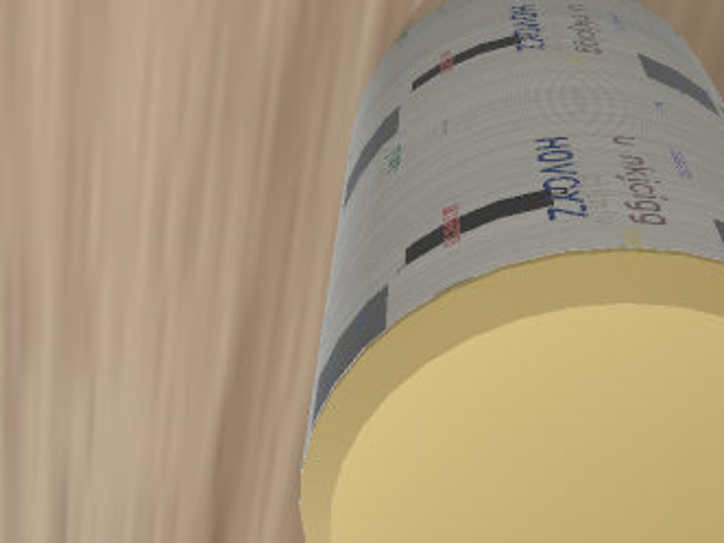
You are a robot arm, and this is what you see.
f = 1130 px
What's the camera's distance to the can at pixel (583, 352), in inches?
4.8 in

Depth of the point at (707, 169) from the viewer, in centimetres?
14.3 cm

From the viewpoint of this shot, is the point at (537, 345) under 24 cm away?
yes

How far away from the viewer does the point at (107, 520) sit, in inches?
11.4 in

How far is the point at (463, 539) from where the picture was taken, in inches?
5.4 in

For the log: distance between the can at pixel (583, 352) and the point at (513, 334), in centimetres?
0.8 cm

